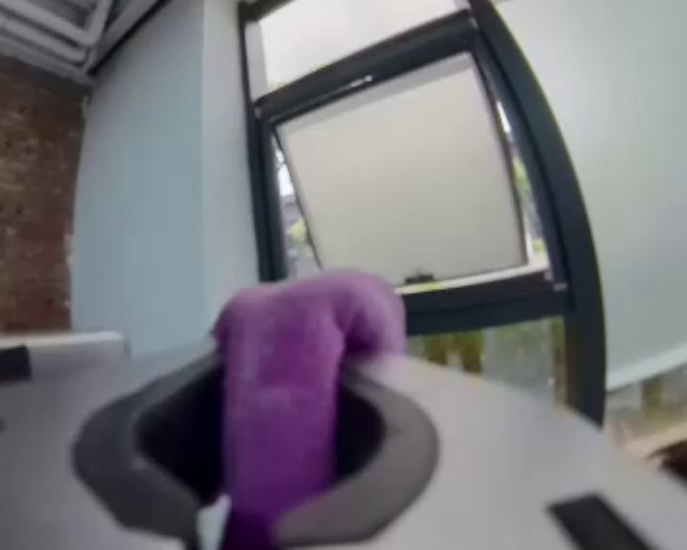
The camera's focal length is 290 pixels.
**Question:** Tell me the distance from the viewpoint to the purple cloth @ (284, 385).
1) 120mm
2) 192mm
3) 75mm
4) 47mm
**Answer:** 3

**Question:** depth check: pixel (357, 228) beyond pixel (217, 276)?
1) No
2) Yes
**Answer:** 2

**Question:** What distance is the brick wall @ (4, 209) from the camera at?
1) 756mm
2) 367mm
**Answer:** 1

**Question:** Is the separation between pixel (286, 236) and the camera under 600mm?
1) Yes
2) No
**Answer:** 2

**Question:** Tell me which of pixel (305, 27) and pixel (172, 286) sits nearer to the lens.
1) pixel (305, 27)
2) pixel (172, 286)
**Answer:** 2

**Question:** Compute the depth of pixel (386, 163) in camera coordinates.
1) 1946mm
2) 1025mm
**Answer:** 2

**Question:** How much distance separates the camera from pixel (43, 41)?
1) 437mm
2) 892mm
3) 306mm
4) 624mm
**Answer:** 4

